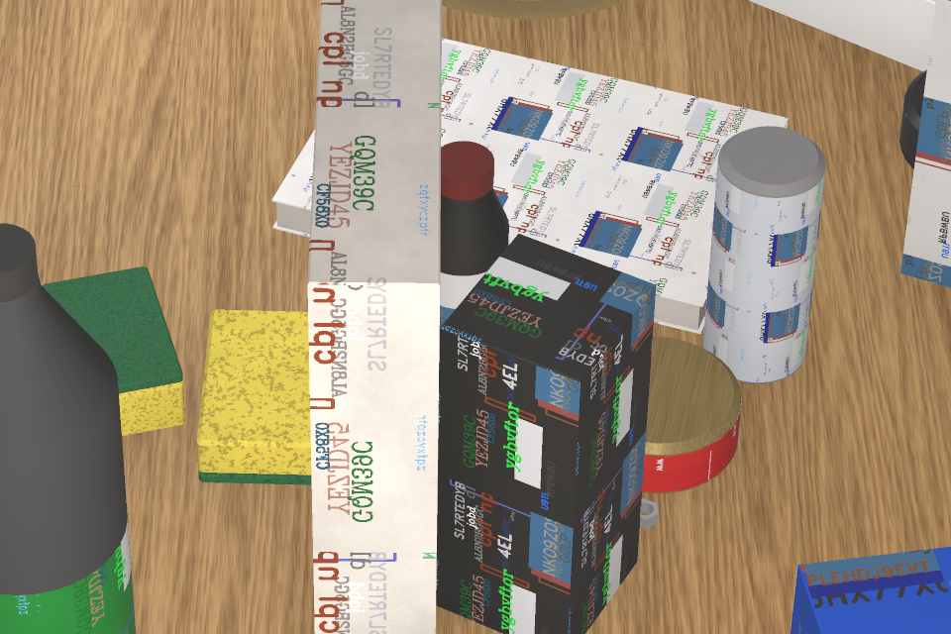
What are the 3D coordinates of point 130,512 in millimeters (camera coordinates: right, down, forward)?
(-170, 96, 1751)

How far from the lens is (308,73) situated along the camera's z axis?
2007 millimetres

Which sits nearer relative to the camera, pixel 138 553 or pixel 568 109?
pixel 138 553

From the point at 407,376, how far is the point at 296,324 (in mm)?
355

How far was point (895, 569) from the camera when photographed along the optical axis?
1.620m

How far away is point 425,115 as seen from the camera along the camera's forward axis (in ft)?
4.942

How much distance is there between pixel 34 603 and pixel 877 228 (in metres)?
0.601

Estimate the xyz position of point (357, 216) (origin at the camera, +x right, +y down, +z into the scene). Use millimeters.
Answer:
(-48, -41, 1458)

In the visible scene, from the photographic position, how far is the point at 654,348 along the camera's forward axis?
5.883 feet

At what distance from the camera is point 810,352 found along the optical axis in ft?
6.051

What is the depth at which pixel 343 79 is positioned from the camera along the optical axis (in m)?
1.523

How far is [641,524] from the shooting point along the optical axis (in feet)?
5.733

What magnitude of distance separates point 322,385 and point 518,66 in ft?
1.805

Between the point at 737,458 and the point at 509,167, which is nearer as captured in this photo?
the point at 737,458

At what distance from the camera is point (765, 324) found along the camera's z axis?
1792 mm

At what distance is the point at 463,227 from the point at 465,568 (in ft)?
0.577

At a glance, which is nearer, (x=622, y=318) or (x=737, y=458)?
(x=622, y=318)
